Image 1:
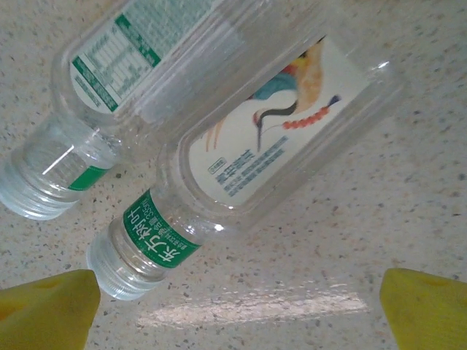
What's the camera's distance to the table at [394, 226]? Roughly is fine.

around 164 millimetres

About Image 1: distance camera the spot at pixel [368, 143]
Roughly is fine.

around 164 millimetres

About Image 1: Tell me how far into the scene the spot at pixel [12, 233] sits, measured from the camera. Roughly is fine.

around 192 millimetres

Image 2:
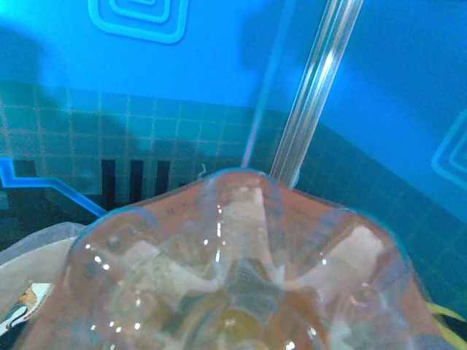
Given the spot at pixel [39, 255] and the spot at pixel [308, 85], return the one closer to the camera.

the spot at pixel [39, 255]

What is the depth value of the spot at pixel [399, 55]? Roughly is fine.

around 349 millimetres

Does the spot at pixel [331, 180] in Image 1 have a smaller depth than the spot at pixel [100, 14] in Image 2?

yes

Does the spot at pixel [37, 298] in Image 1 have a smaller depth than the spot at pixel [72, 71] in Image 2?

yes

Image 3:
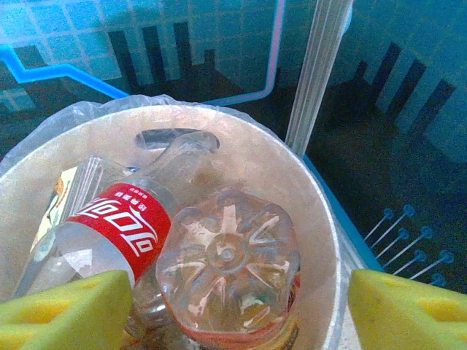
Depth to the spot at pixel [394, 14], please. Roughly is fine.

around 348 millimetres

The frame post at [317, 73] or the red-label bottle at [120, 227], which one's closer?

the red-label bottle

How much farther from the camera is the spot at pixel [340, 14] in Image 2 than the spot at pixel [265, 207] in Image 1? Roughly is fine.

288 millimetres

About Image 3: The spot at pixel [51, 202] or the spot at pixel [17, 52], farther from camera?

the spot at pixel [17, 52]

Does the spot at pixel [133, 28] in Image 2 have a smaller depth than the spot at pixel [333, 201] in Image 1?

no

